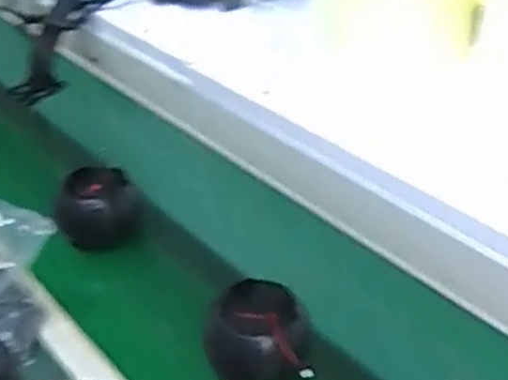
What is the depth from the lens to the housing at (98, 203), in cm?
107.5
